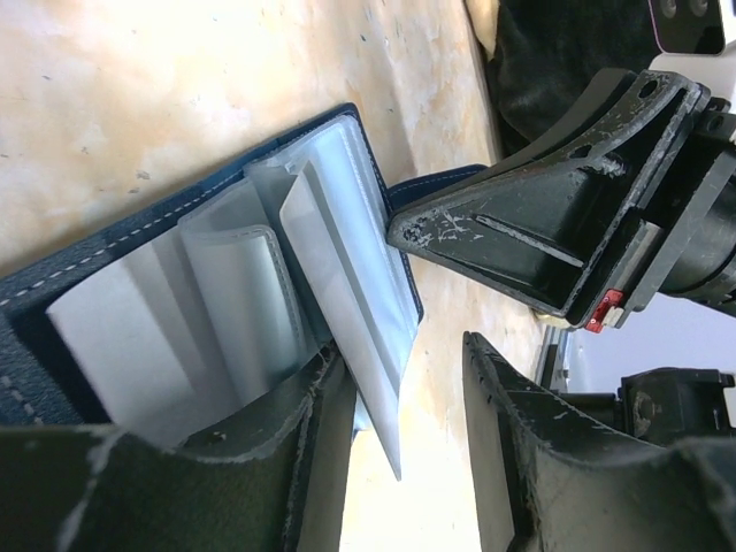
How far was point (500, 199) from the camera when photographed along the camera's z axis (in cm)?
19.3

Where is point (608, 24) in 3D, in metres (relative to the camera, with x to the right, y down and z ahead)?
(0.180, -0.188, 0.354)

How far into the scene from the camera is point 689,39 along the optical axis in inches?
7.62

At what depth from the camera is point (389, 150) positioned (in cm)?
23.4

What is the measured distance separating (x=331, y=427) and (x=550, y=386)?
430 millimetres

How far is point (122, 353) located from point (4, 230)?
32mm

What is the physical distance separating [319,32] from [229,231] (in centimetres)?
10.6

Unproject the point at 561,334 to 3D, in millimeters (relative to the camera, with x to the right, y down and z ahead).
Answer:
(228, 68, 566)

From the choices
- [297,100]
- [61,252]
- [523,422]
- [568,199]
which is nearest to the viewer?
[523,422]

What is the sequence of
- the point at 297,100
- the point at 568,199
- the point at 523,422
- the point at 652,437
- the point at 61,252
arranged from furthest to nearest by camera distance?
the point at 652,437 → the point at 568,199 → the point at 297,100 → the point at 61,252 → the point at 523,422

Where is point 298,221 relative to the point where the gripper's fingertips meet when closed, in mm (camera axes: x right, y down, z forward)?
(-30, -34, -16)

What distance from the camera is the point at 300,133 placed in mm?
171

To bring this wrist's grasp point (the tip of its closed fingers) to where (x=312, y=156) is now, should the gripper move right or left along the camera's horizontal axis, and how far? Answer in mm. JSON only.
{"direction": "left", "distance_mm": 29}

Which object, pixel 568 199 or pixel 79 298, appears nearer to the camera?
pixel 79 298

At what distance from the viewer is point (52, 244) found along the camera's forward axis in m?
0.100

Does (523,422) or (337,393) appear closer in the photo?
(523,422)

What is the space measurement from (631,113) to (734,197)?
65 mm

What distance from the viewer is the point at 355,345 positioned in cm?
14.6

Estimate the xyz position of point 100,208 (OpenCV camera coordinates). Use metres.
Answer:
(-0.056, -0.014, 0.109)

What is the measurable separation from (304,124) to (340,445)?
0.111 meters

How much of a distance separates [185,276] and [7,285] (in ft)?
0.125

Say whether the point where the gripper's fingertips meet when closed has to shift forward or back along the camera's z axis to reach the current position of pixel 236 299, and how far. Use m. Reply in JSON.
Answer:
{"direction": "back", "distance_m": 0.027}

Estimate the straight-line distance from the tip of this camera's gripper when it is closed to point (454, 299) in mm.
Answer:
149

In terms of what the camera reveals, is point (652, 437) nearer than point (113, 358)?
No

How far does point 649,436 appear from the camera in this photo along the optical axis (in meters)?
0.386

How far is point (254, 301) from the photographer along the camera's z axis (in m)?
0.122

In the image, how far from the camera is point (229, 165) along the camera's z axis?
141mm
